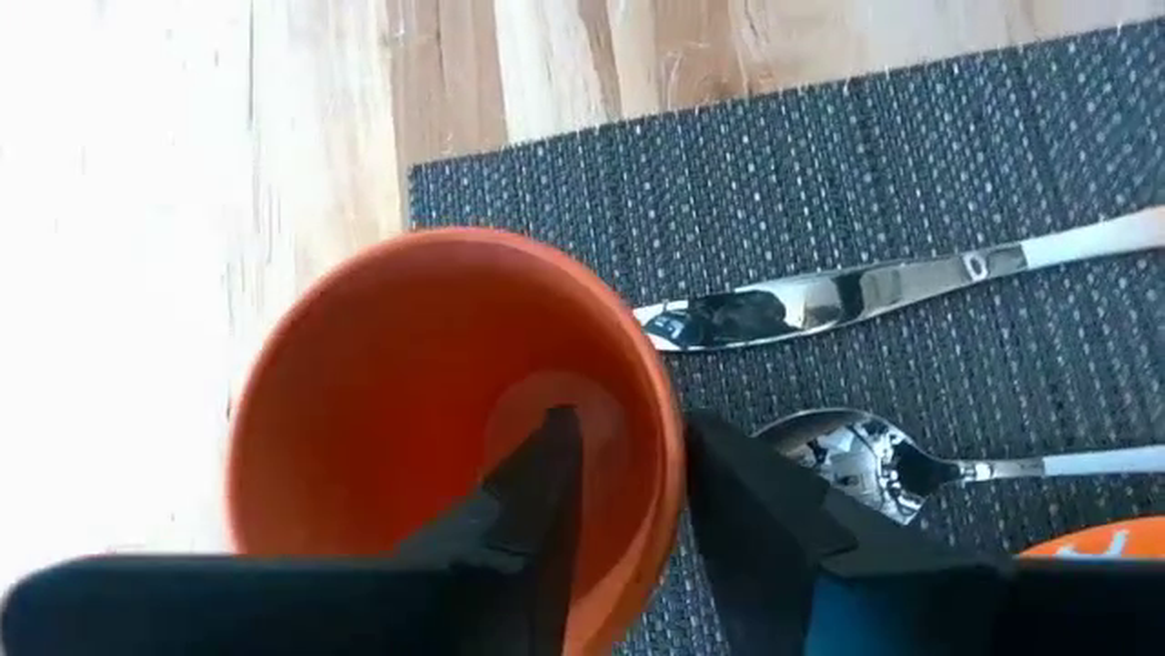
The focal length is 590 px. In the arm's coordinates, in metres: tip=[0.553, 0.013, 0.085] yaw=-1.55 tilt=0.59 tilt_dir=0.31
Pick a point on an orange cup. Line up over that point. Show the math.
Orange cup: pixel (430, 429)
Going straight down, the gripper lands at: (668, 448)
Offset right in the picture: about -0.051 m
Offset up in the picture: about 0.003 m
Picture right, in the arm's axes = (cos(yaw), sin(yaw)) = (cos(-1.55), sin(-1.55)) = (0.021, -1.000)
Picture up, in the arm's axes = (-sin(yaw), cos(yaw)) = (1.000, 0.021)
Move = offset right * picture right + offset up * picture up = -0.051 * (0.021, -1.000) + 0.003 * (1.000, 0.021) = (0.002, 0.051) m
New position = tip + move = (0.553, 0.013) + (0.002, 0.051) = (0.555, 0.064) m
Length of the move = sqrt(0.002^2 + 0.051^2) = 0.051 m
Lined up before the move (within 0.02 m)? 0.051 >= 0.02, so no
